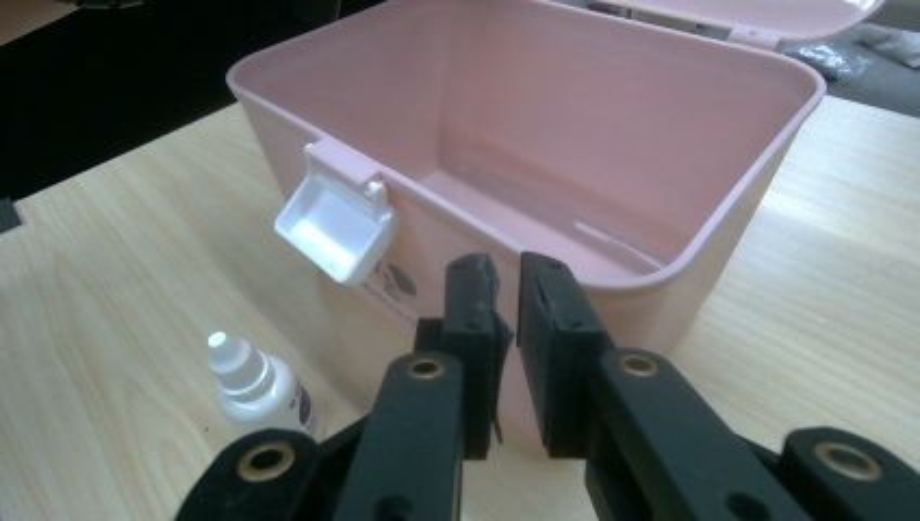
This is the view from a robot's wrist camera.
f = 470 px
[request] Tell me whether the box located at <502, 126> has to head closer to the camera or farther from the camera to reach the white latch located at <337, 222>.
[reply] closer
[request] Given that the bottle won't move, must the box located at <502, 126> go left or right to reach it?
[reply] left
[request] Using the box located at <502, 126> as the baseline, is the bottle farther from the camera or closer to it?
[reply] closer
[request] Image-space vertical direction of the white latch relative to the box located at <502, 126>: up or down?
[reply] down
[request] Is the width of the bottle larger than 1.2 cm? Yes or no?
[reply] yes
[request] in the image, relative to the white latch, is the box located at <502, 126> left or right?
[reply] right
[request] relative to the white latch, is the bottle down or up in the photo
[reply] down
